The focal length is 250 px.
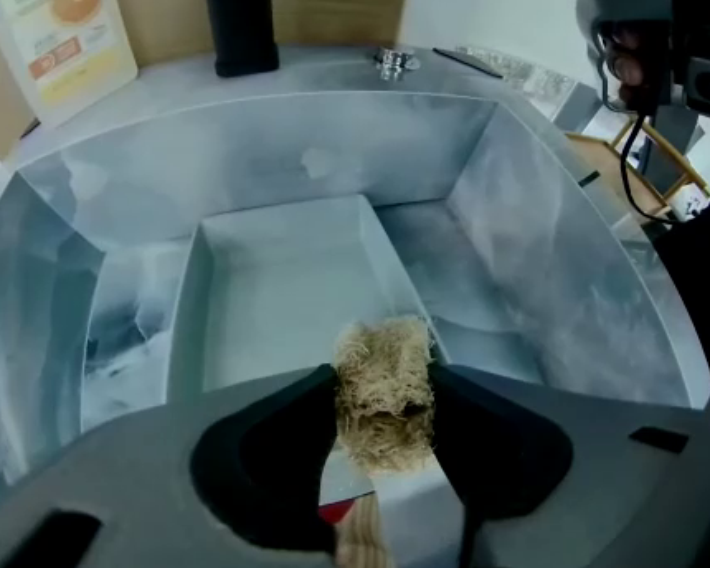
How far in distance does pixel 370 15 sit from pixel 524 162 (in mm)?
218

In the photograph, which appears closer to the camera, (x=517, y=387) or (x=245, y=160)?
(x=517, y=387)

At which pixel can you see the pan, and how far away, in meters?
(276, 296), 0.215 meters

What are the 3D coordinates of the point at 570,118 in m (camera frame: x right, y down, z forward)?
(0.903, -0.668, 0.675)

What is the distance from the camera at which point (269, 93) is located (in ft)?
0.42

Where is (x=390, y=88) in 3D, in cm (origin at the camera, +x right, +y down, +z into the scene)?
(2.3, -13.6, 14.1)

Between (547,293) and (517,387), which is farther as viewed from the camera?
(547,293)

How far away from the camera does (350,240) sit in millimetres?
245

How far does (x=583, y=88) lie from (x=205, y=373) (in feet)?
4.40

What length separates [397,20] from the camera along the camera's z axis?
175 millimetres

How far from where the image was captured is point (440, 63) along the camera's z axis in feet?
0.58

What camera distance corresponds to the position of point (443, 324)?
0.713ft

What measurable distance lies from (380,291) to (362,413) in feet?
0.46

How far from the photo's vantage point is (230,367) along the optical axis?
18.3cm

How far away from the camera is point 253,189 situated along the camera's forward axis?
197 millimetres

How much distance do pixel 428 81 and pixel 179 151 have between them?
0.20m

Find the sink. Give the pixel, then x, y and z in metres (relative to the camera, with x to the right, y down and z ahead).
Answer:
[552,240], at (0.147, -0.028, 0.152)

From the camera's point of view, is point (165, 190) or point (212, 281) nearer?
point (165, 190)

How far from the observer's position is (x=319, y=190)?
218 mm
